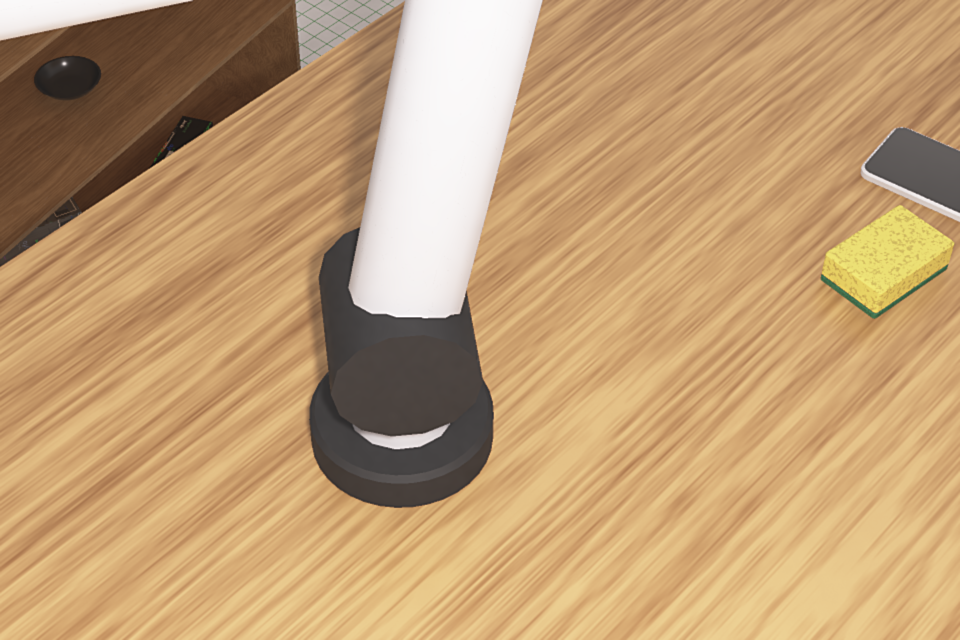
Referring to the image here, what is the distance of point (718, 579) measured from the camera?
1.190 m

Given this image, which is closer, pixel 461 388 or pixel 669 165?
pixel 461 388

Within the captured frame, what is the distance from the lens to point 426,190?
1051 millimetres

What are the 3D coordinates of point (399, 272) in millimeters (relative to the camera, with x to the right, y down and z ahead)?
(-50, -29, 1101)

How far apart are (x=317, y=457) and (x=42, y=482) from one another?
193 mm

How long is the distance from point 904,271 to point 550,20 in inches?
17.08

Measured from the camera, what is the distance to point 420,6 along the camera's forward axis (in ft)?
3.206

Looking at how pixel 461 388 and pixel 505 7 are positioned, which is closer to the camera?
pixel 505 7

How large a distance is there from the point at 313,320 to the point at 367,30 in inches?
14.11

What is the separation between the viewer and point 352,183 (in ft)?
4.776

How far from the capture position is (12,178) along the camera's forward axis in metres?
2.186

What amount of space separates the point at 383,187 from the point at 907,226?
0.500 metres

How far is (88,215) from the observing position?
1427mm

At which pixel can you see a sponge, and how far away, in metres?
[886, 261], 1.356 metres

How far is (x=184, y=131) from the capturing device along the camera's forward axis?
2531 millimetres

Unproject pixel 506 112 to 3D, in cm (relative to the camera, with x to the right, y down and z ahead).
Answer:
(1.5, -12.0, 102.9)

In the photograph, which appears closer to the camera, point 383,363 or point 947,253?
point 383,363

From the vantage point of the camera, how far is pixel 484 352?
52.32 inches
